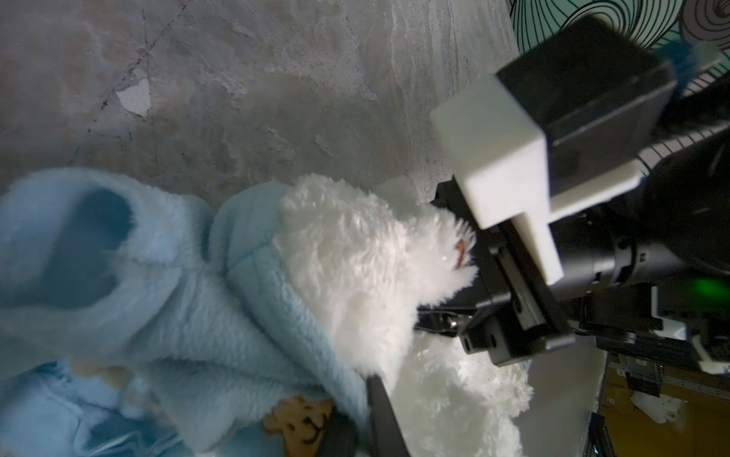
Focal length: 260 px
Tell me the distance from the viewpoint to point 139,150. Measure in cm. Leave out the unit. 14.9
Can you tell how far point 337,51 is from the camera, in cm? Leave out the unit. 23.1
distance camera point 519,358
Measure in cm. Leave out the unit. 12.2
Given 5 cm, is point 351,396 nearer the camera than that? no
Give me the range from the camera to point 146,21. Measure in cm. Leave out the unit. 15.3
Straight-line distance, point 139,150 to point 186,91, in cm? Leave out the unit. 4.5
